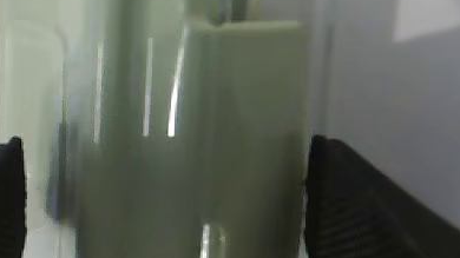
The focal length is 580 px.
The end effector reaches the box at x=148, y=113 with its fingertips after moving 3 mm left, 26 mm up and 18 mm back.
